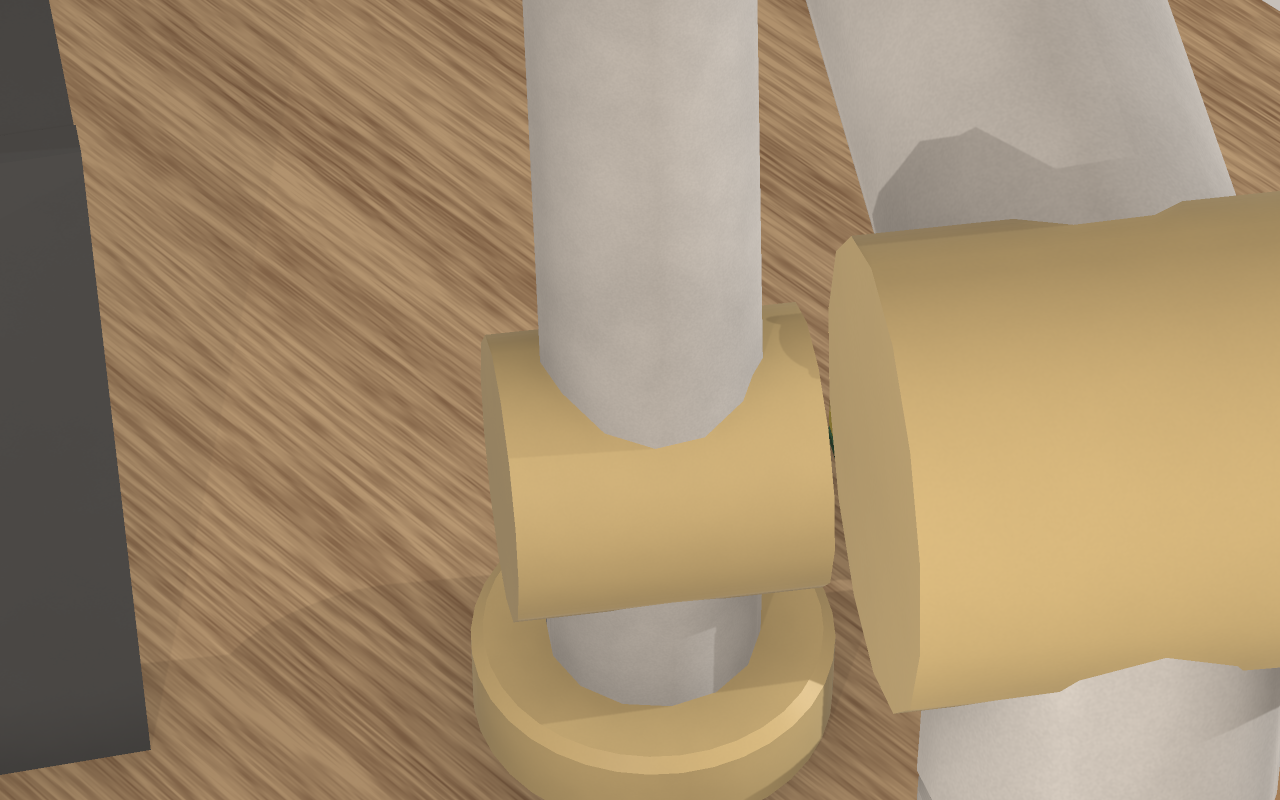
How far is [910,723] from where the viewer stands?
58.36 inches

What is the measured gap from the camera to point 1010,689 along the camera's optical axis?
0.83 meters

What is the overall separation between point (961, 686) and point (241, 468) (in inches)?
30.00

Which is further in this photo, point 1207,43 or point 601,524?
point 1207,43

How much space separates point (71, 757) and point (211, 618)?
0.07m

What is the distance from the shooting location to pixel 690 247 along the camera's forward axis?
1.33 metres

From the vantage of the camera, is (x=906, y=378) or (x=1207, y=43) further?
(x=1207, y=43)

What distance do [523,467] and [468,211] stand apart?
30.6 centimetres

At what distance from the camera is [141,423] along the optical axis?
1576 mm

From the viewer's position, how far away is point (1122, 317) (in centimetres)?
81.2

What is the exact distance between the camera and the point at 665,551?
1374 mm

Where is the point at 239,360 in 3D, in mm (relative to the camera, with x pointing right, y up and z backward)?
(-142, 14, -1598)

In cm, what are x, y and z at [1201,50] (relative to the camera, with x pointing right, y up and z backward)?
(21.4, 13.3, -171.5)

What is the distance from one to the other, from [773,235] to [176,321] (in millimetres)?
219

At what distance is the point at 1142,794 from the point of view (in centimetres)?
83.9

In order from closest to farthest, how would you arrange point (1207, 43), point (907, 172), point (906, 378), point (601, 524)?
point (906, 378) < point (907, 172) < point (601, 524) < point (1207, 43)

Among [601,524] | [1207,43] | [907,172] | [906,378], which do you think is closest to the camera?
[906,378]

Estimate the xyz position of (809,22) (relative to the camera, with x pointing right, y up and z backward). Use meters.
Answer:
(0.065, 0.144, -1.725)

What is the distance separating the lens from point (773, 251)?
163.7 cm

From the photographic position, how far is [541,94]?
1315 mm

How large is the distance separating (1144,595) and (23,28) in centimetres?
59.2

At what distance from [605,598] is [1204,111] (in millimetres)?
538
